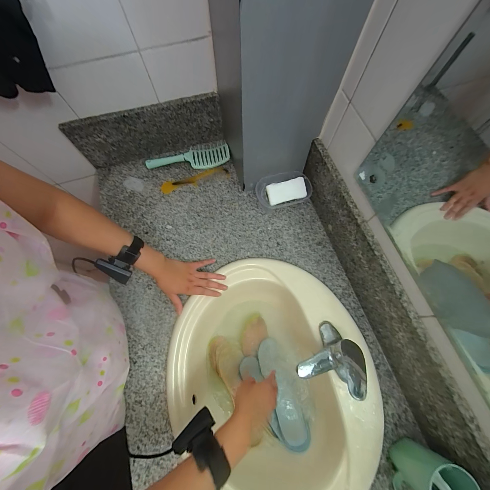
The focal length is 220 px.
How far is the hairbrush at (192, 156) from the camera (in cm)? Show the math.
Edges: (146, 167), (229, 149)
True span across the view: about 26.4 cm
Span in the image = sqrt((229 - 146)^2 + (167 - 149)^2) = 85 px
Distance from the camera = focal length * true span / span in the image = 220 * 26.4 / 85 = 68.3 cm
